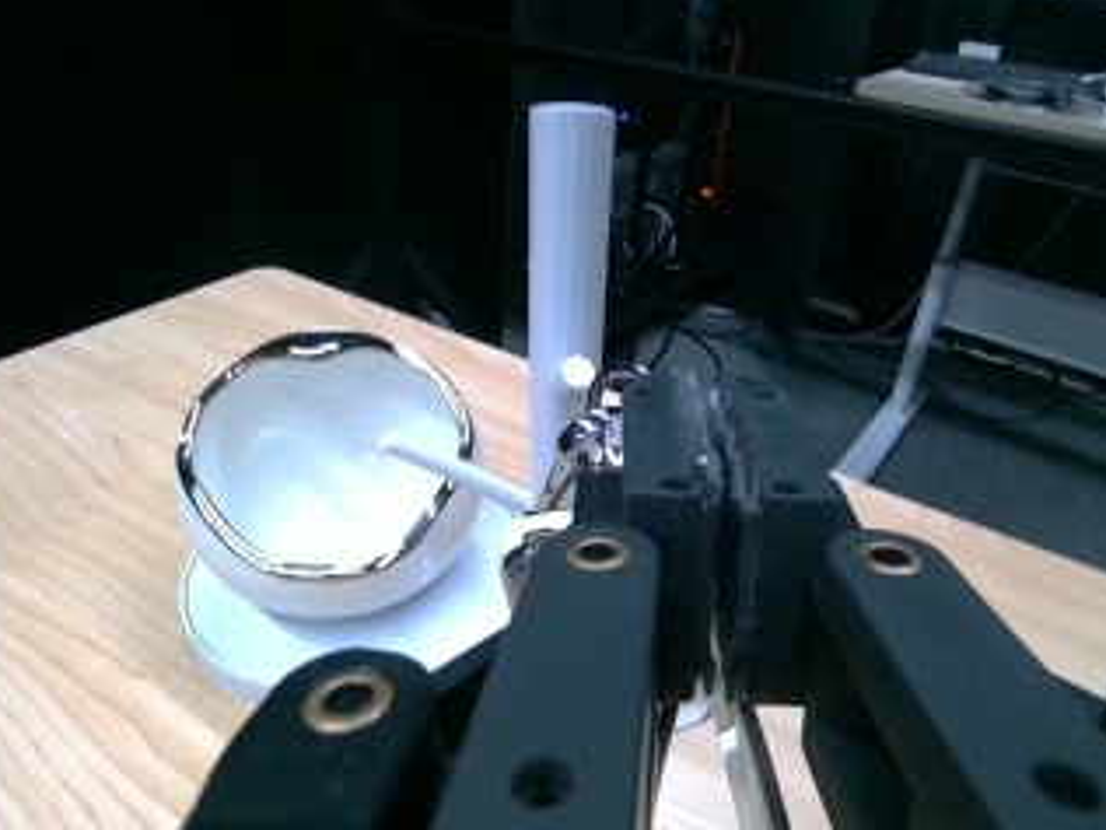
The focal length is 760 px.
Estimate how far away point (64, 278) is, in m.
0.974
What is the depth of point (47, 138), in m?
0.911
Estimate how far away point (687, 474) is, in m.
0.084
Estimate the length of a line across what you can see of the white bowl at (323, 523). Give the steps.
Physical size ≈ 12.3 cm
Edge pixels: (327, 330), (327, 614)
Apparent size = 614 - 330 = 284 px
